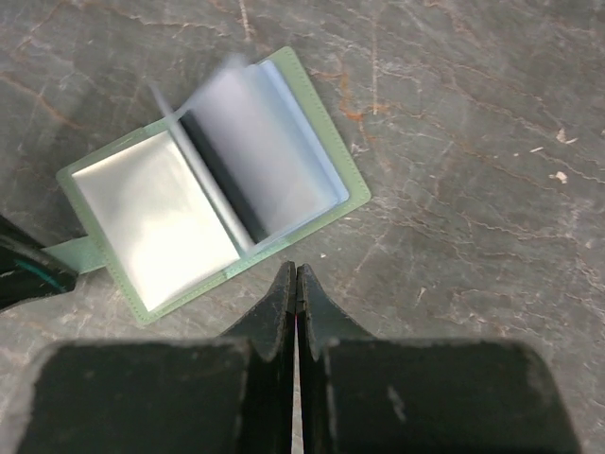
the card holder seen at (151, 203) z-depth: 22.2 cm
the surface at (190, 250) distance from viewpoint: 22.0 cm
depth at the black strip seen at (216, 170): 22.7 cm
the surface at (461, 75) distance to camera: 22.5 cm
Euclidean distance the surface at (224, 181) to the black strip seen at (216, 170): 0.8 cm
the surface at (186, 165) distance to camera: 22.5 cm
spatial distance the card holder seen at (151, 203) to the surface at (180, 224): 2.2 cm
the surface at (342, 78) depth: 22.5 cm
